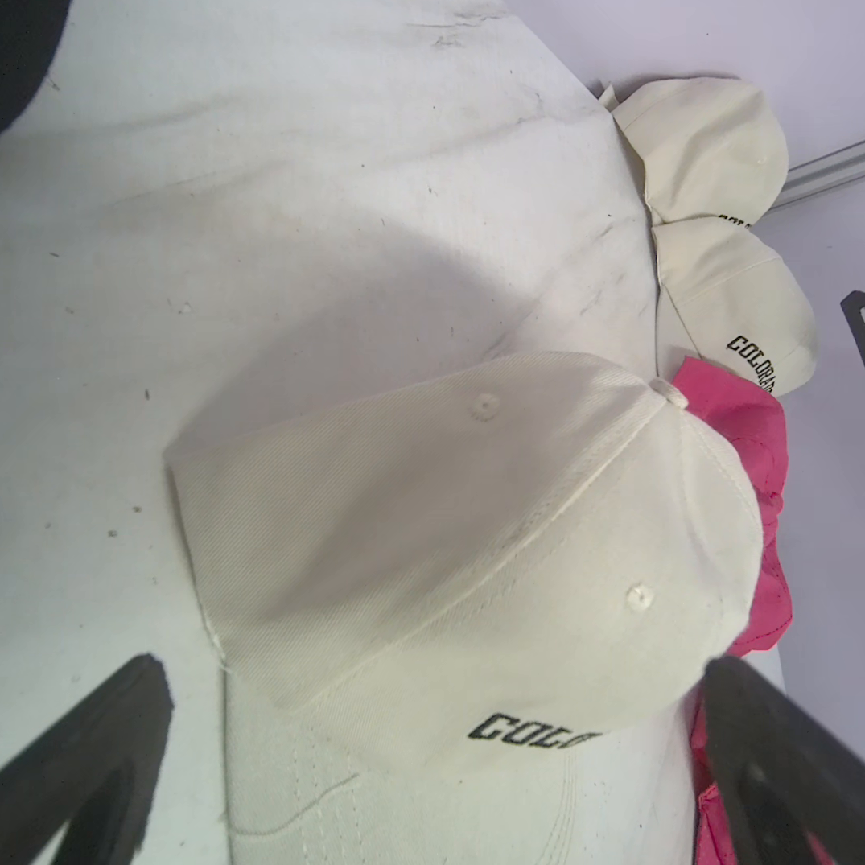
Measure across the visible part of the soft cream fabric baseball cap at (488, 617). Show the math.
Actual size ≈ 17.0 cm
Edges: (224, 661), (756, 574)
Size in the image = sqrt((756 - 224)^2 + (661 - 574)^2) = 539 px
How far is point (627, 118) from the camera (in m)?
0.468
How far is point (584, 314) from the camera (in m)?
0.359
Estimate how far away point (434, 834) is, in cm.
19.2
